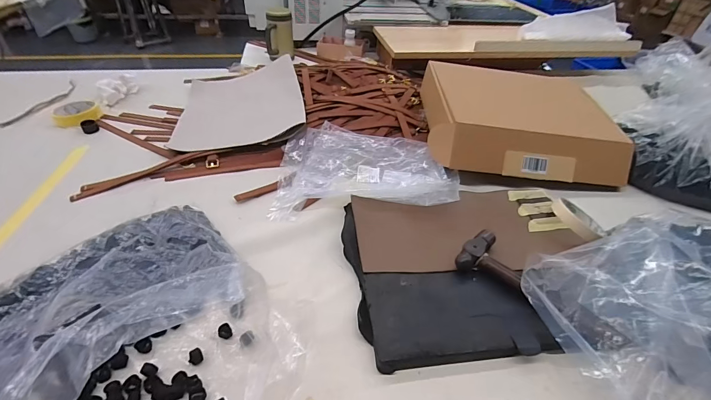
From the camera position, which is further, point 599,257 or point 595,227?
point 595,227

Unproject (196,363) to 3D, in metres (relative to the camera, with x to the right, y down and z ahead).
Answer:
(-0.168, 0.173, 0.370)

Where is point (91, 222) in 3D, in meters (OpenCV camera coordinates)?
(-0.401, 0.034, 0.531)

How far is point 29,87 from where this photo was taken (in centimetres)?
107.6

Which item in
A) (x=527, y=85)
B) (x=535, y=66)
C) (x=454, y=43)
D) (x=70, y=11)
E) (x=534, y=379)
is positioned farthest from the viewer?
(x=70, y=11)

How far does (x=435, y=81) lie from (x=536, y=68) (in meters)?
0.609

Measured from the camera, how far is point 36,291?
0.384 metres

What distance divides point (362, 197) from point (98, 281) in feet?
1.152

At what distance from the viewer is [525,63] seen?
112.9 cm

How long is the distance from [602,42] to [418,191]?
42.06 inches

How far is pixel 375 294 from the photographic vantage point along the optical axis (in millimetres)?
427

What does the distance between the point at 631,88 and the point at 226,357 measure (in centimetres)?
149.4

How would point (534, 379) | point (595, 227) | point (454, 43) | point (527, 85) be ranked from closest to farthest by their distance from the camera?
point (534, 379)
point (595, 227)
point (527, 85)
point (454, 43)

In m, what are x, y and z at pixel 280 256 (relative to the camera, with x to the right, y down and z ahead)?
(-0.101, 0.076, 0.473)

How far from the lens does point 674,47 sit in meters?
1.268

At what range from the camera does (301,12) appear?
1.261 meters

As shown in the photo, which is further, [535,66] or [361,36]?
[361,36]

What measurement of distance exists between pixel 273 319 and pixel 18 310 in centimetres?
27.1

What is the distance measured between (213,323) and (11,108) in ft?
3.709

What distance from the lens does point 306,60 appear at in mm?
1172

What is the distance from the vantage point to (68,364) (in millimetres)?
258

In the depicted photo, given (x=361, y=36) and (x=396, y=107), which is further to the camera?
(x=361, y=36)

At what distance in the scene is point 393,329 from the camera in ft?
1.288
